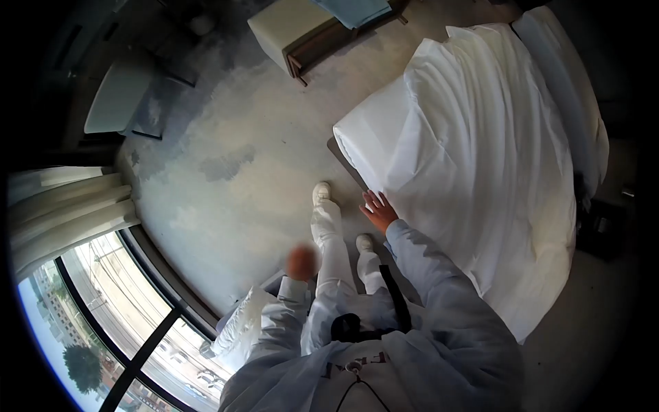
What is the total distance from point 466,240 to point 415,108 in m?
0.525

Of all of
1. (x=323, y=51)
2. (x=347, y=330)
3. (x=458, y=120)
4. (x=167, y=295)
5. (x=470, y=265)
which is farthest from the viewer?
(x=167, y=295)

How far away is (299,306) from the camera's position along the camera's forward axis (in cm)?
43.9

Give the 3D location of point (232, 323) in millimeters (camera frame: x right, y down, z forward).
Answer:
(-439, 544, 753)

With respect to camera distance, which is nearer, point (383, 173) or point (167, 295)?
point (383, 173)

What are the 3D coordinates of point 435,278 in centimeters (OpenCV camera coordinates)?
(19.1, 14.0, 33.0)

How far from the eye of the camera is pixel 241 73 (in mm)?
1081

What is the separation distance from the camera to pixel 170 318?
1.122 m

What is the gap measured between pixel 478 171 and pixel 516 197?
29.6 centimetres

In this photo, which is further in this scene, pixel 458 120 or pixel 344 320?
pixel 458 120

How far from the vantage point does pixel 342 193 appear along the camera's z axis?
1288 mm

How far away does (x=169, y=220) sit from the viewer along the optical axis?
124.7cm

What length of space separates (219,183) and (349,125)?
991mm

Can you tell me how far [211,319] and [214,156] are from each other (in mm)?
1253

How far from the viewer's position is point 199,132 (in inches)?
45.15

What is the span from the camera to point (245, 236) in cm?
132.5

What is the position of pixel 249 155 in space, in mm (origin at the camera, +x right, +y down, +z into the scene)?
(-506, -292, 1221)

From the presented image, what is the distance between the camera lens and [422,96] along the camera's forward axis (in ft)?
1.973

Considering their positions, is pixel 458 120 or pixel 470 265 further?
pixel 470 265

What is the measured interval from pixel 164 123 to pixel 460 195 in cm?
179.1

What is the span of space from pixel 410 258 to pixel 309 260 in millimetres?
1068

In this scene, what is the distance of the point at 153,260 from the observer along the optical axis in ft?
3.922

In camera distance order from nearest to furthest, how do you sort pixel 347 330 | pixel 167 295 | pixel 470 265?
pixel 347 330 → pixel 470 265 → pixel 167 295
